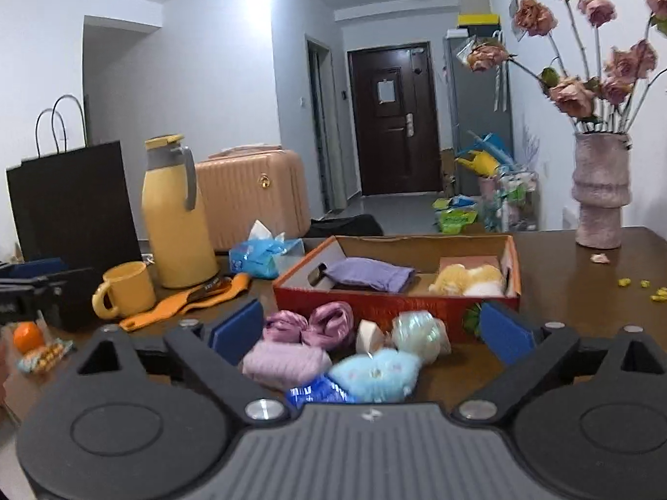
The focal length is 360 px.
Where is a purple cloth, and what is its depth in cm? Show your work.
Position in the image: (357, 271)
Edges: (330, 266), (409, 281)
Size in pixels = √((409 − 330)² + (281 − 266)²) = 80 px
Actual size ≈ 14.0 cm
Depth = focal length × actual size / size in pixels = 360 × 14.0 / 80 = 63.0 cm
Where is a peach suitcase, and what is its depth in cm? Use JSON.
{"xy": [246, 184], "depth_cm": 78.8}
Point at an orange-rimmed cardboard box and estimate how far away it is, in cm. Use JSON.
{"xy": [419, 252], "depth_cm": 64.4}
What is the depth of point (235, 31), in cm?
280.7
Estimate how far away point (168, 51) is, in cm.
298.4
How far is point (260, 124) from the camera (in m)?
2.971
